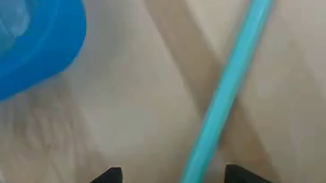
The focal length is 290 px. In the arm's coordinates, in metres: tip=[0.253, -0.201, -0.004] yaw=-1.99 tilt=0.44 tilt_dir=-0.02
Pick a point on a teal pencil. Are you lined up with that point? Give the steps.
Teal pencil: at (224, 98)
Going straight down, the gripper lands at: (175, 176)
Gap right in the picture ≈ 0.020 m
Gap up in the picture ≈ 0.030 m
Picture right, in the arm's axes = (cos(yaw), sin(yaw)) = (cos(-1.99), sin(-1.99)) = (-0.407, -0.913)
Picture up, in the arm's axes = (-sin(yaw), cos(yaw)) = (0.913, -0.407)
Move = gap right × picture right + gap up × picture up = 0.020 × (-0.407, -0.913) + 0.030 × (0.913, -0.407) = (0.019, -0.030) m
Target = tip + move = (0.253, -0.201) + (0.019, -0.030) = (0.272, -0.231) m
Distance to move = √(0.019² + (-0.030)²) = 0.036 m
Lined up (within 0.02 m)? 0.036 ≥ 0.02, so no
